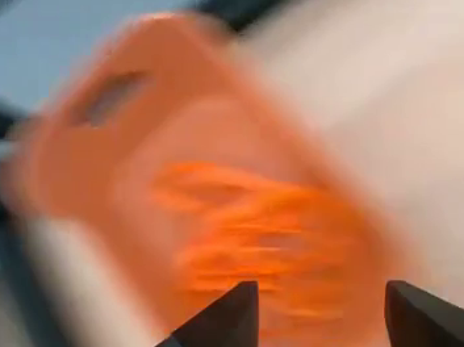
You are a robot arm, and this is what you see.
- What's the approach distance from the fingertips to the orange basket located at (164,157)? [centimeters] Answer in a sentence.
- Counting only the direction the gripper points, the orange basket is ahead of the jaw tips by 12.0cm.
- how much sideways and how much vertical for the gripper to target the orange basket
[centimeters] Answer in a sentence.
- In the plane at right angles to the fingers, the tool must move to align with the orange basket by 7.1cm left and 1.8cm up.
